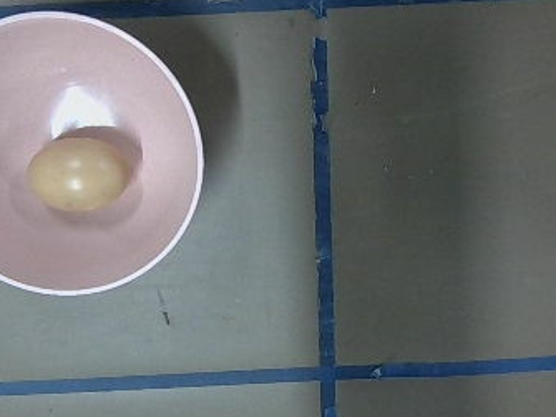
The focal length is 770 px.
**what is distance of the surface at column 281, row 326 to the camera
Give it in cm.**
About 49.6 centimetres.

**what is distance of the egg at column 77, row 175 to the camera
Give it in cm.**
About 42.6 centimetres.

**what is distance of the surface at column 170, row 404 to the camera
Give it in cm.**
About 51.0 centimetres.

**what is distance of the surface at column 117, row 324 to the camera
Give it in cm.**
About 49.4 centimetres.

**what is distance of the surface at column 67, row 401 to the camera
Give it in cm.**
About 50.8 centimetres.

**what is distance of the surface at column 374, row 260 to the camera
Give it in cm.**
About 48.5 centimetres.

